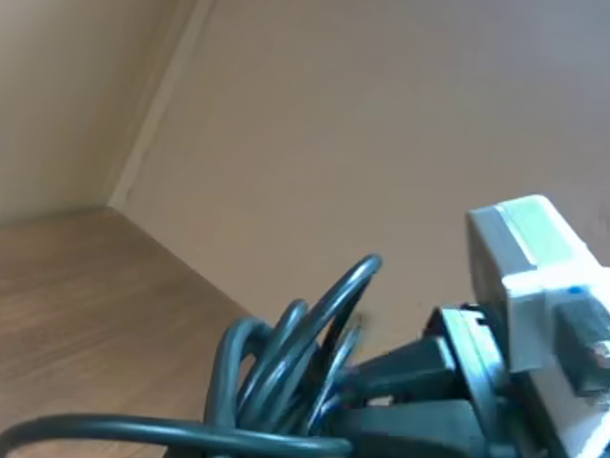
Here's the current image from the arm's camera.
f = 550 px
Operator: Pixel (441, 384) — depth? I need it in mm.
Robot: About 203 mm.
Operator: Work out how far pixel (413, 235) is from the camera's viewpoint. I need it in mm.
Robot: It's about 808 mm away.
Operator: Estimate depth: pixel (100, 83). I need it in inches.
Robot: The depth is 31.0 in.
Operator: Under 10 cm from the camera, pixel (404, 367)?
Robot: Nope
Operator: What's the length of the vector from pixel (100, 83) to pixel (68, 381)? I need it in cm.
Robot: That's roughly 44.3 cm.
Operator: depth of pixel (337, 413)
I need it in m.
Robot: Close to 0.192 m.
